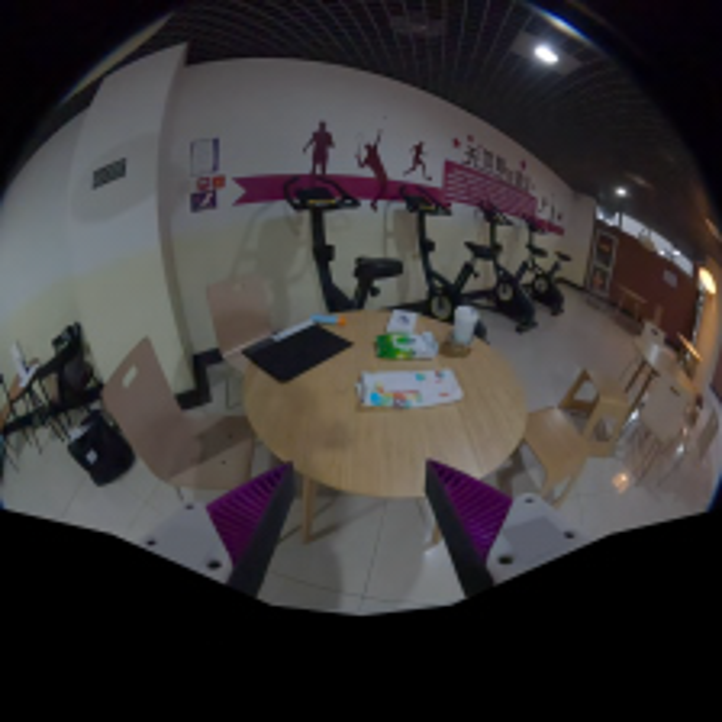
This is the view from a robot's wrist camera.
which farther the round light wooden table at (323, 423) or the pale white-and-green folded cloth at (410, 391) - The pale white-and-green folded cloth.
the round light wooden table at (323, 423) distance from the pale white-and-green folded cloth at (410, 391) - 0.26 m.
the spot at pixel (185, 478) depth estimate - 0.84 m.
the spot at pixel (559, 282) depth (from camera) - 5.76 m.
